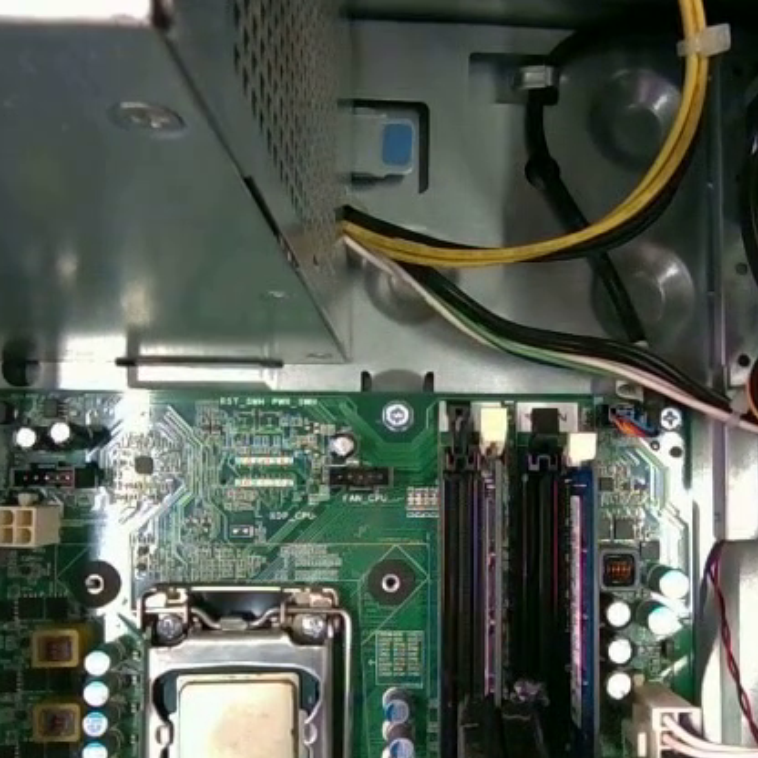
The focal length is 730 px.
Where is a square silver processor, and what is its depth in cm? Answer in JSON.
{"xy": [239, 724], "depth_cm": 17.9}
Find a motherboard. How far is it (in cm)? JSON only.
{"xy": [166, 609], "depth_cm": 18.1}
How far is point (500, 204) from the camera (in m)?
0.20
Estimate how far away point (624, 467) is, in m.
0.19
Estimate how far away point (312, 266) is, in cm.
12.3
